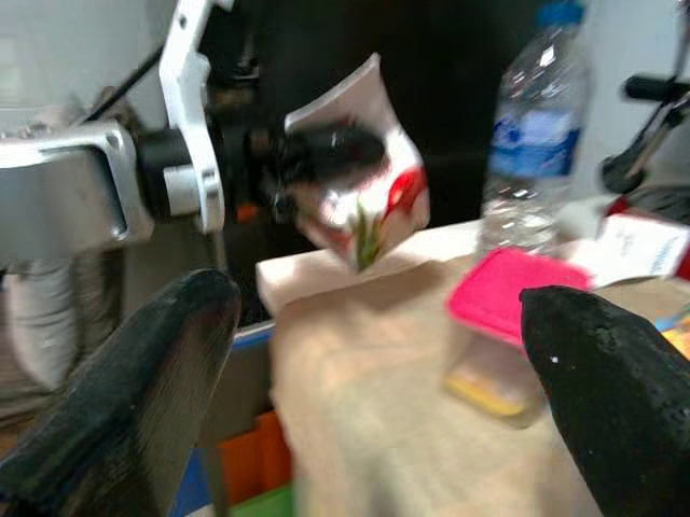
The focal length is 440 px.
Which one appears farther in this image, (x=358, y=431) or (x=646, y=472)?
(x=358, y=431)

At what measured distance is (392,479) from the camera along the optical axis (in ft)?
0.704

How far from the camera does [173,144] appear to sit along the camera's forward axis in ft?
0.643

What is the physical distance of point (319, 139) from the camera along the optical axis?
22.6 cm

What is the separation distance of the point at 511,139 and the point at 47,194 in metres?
0.286

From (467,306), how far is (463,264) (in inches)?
5.92

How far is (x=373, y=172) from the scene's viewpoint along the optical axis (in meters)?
0.262

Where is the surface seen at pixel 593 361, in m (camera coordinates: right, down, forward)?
(0.041, 0.018, 0.072)

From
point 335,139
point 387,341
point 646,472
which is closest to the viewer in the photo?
point 646,472

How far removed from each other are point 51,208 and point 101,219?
1.9cm

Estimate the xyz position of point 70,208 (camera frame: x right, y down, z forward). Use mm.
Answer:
(-114, -19, 177)

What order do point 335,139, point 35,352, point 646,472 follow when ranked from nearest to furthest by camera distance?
point 646,472 < point 335,139 < point 35,352

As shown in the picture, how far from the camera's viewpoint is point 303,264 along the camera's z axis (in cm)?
40.8

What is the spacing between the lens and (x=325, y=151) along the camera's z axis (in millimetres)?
228

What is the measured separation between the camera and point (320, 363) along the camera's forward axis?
0.952ft

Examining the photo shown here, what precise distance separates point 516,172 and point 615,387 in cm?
27.9

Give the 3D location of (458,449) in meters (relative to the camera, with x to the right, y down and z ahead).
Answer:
(0.058, 0.101, 0.223)

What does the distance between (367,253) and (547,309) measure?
0.187 metres

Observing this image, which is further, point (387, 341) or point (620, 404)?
point (387, 341)

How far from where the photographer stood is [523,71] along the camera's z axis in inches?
11.84

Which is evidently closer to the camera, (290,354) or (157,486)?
(157,486)

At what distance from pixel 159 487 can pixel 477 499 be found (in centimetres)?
18.0

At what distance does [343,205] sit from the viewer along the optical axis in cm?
25.6
